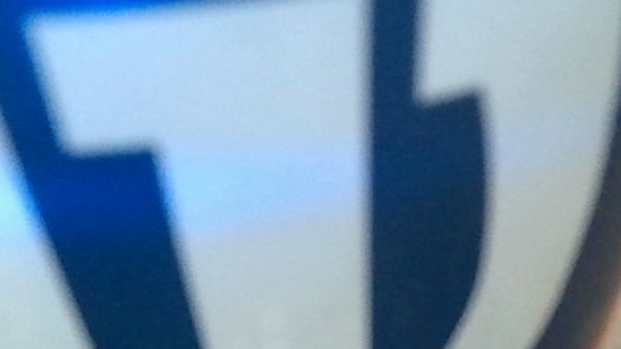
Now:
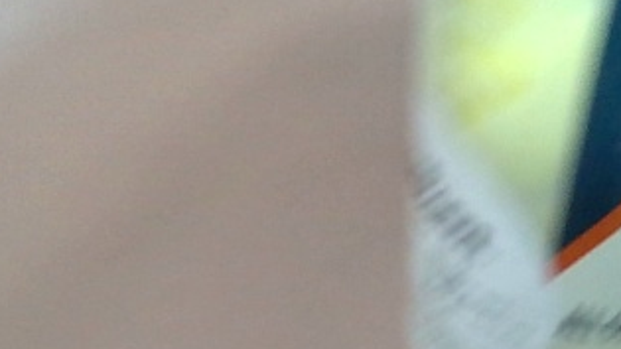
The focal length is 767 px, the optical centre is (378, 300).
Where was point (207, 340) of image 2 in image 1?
out of view
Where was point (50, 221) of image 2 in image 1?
out of view
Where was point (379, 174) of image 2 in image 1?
out of view
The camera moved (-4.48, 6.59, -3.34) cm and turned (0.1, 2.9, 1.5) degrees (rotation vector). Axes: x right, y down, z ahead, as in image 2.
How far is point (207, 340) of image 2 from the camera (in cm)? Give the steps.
Same point in image 1: out of view, so can't triangulate
Depth ≈ 23.2 cm
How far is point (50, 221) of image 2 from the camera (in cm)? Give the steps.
Same point in image 1: out of view, so can't triangulate
Depth ≈ 26.8 cm
